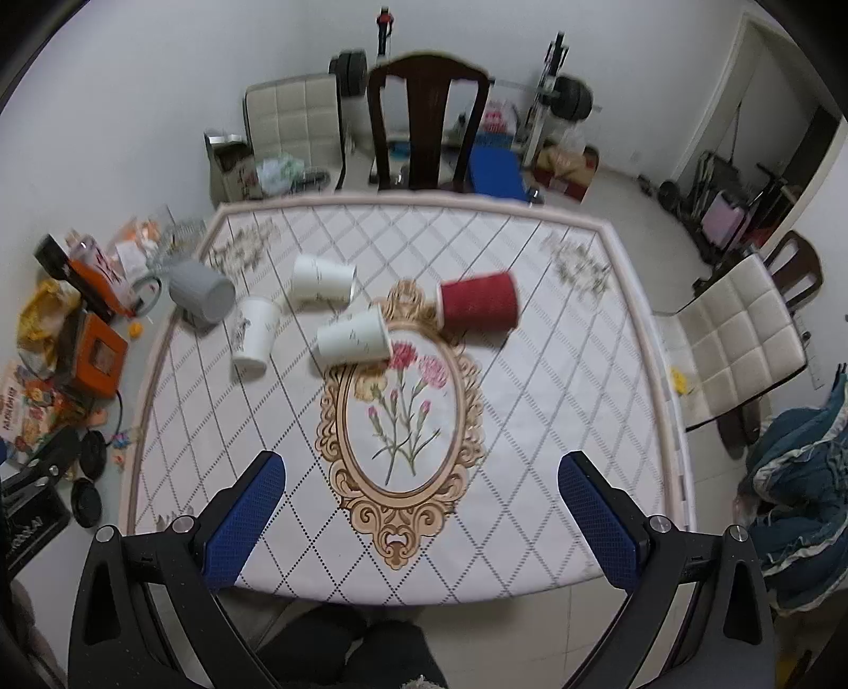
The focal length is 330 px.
With respect to the grey ribbed cup near x=199, y=288, the white paper cup near x=358, y=338 is positioned to the right in the frame.
The horizontal direction the grey ribbed cup near x=199, y=288 must move in the image to reach the red paper cup near x=484, y=302 is right.
